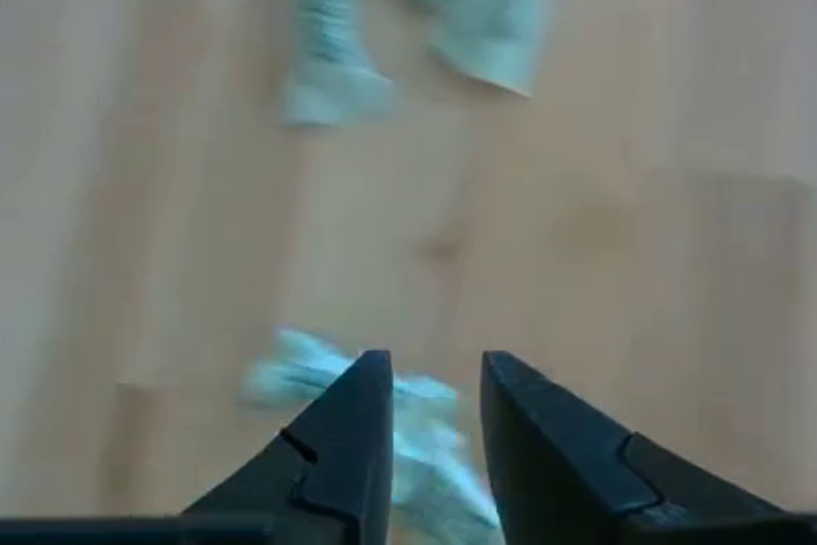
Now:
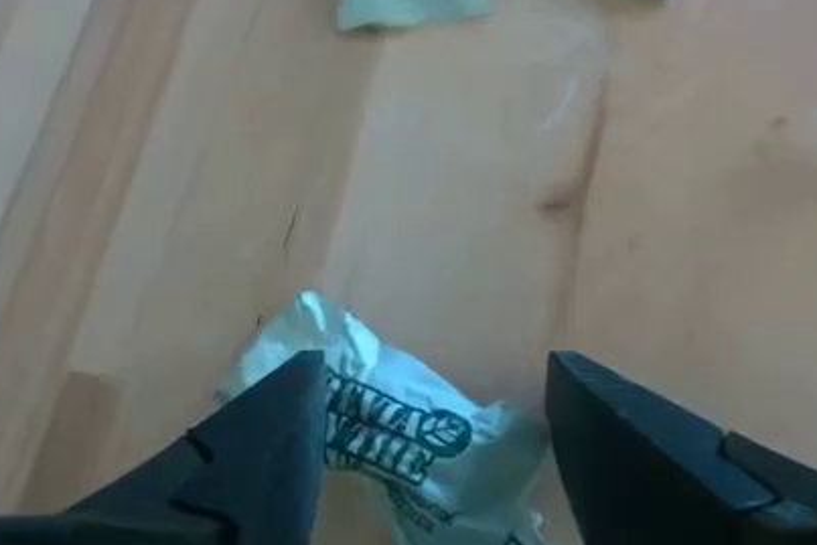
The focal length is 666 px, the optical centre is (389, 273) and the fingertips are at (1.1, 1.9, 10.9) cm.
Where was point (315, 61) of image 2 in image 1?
[264, 146]
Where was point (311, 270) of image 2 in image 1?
[276, 306]
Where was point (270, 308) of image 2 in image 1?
[256, 336]
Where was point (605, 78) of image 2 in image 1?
[471, 155]
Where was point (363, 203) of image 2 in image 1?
[308, 256]
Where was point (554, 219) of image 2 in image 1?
[438, 262]
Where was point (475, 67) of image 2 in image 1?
[381, 152]
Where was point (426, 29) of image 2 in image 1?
[344, 124]
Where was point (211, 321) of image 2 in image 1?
[214, 345]
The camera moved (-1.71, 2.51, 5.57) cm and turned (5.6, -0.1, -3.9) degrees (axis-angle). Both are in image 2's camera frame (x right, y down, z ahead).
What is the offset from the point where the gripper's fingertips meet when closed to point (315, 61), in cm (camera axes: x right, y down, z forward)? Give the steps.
In image 1: (264, 146)
Lens distortion: small
Corrected for the turn = (264, 146) rotated by (-5.6, 0.1, 3.9) degrees = (274, 204)
Shift in y = 204 − 61 = 143 px
Pixels from centre = 204 − 273 = -69 px
Depth = (focal length × move down − pixels from centre × move ahead) / shift = (666 × 2.51 − (-69) × 5.57) / 143 = (1671.66 − (-384.33)) / 143 = 2055.99 / 143 = 14.4 cm
Right of the camera = (x − centre x) × depth / focal length = (315 − 389) × 14.4 / 666 = -1.6 cm
Down from the camera = (y − centre y) × depth / focal length = (61 − 273) × 14.4 / 666 = -4.6 cm
From the fingertips = (right, down, depth) − fingertips = (-1.6, -4.6, 14.4) − (1.1, 1.9, 10.9) = (-2.7, -6.5, 3.5) cm
Would closing now pinch that exact spot? no
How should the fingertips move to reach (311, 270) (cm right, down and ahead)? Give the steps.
In image 1: (276, 306)
Lens distortion: small
Corrected for the turn = (276, 306) rotated by (-5.6, 0.1, 3.9) degrees = (272, 364)
Shift in y = 364 − 270 = 94 px
Pixels from centre = 364 − 273 = 91 px
Depth = (focal length × move down − pixels from centre × move ahead) / shift = (666 × 2.51 − 91 × 5.57) / 94 = (1671.66 − 506.87) / 94 = 1164.79 / 94 = 12.4 cm
Right of the camera = (x − centre x) × depth / focal length = (311 − 389) × 12.4 / 666 = -1.5 cm
Down from the camera = (y − centre y) × depth / focal length = (270 − 273) × 12.4 / 666 = -0.1 cm
From the fingertips = (right, down, depth) − fingertips = (-1.5, -0.1, 12.4) − (1.1, 1.9, 10.9) = (-2.6, -2.0, 1.5) cm
Would closing now pinch that exact spot? no
